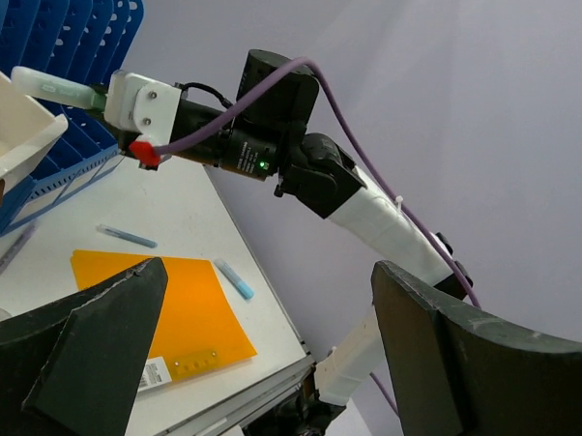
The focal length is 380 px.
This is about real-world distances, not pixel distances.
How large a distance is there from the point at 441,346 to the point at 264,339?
78.9 centimetres

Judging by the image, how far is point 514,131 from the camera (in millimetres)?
811

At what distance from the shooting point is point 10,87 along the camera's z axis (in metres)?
0.39

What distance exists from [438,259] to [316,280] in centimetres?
56.4

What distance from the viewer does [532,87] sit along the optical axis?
31.58 inches

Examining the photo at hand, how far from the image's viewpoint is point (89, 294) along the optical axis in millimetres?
103

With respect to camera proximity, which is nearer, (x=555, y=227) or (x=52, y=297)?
(x=52, y=297)

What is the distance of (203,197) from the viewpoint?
3.336ft

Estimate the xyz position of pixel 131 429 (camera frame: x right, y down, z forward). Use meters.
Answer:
(-0.213, 0.284, 0.493)

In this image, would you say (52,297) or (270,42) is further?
(270,42)

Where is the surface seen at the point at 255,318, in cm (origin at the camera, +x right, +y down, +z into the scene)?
(-8.1, 22.9, 85.9)

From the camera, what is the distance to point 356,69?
992 millimetres

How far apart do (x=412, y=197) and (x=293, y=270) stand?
0.36 meters

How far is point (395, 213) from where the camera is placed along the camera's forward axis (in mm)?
429

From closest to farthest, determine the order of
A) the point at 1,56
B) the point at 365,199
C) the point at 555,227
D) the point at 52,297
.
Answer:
the point at 365,199 < the point at 1,56 < the point at 52,297 < the point at 555,227

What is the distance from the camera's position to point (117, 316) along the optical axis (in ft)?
0.35

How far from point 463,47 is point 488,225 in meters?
0.41

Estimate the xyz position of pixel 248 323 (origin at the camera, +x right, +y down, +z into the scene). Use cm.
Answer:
(-9.3, 23.2, 82.9)

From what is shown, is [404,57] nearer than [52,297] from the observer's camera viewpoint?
No

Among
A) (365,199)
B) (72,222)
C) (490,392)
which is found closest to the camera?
(490,392)

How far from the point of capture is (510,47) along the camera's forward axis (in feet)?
2.71

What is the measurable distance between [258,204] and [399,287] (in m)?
1.00

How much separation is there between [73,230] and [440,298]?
66.0 cm
